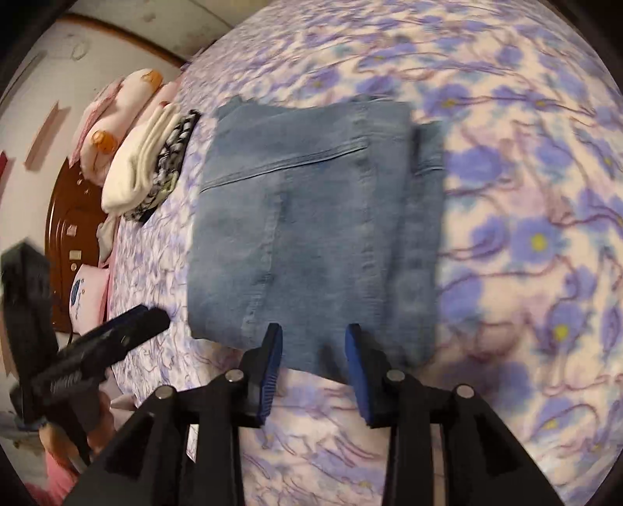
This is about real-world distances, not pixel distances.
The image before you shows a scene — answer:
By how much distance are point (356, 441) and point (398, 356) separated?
0.098 metres

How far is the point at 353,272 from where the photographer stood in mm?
184

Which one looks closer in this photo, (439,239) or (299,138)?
(439,239)

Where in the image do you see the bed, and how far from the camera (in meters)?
[159, 253], 0.459 meters

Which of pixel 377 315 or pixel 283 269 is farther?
pixel 283 269

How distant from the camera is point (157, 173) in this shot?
45.3 centimetres

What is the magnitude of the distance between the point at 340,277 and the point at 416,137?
0.144 meters

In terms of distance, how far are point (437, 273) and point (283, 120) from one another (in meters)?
0.223

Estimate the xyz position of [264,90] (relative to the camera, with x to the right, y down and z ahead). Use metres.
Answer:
(-0.084, -0.308, 0.325)

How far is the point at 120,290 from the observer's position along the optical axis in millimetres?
639

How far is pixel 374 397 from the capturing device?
73 millimetres

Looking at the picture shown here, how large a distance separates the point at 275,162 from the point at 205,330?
20.1cm

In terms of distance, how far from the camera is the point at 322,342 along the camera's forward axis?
0.182 m

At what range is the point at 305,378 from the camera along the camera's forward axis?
0.708 feet

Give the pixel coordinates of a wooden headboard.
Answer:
(74, 218)

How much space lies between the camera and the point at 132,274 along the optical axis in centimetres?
56.9

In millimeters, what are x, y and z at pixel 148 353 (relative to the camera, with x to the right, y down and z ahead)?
(-382, 200, 437)

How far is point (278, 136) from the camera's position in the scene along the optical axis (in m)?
0.234

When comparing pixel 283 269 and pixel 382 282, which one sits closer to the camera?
pixel 382 282
